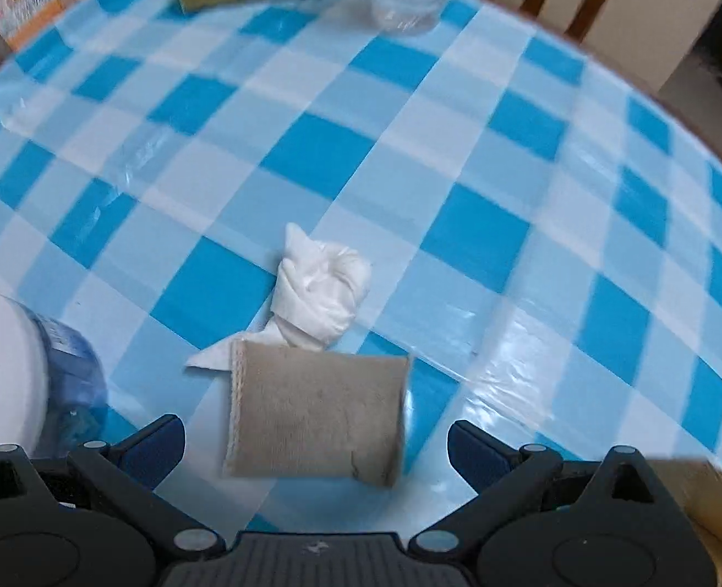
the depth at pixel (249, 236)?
about 8.7in

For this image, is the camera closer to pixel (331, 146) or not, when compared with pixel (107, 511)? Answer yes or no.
no

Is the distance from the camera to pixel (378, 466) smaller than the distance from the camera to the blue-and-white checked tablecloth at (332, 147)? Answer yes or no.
yes

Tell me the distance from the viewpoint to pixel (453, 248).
about 8.9in

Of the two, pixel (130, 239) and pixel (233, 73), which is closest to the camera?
pixel (130, 239)

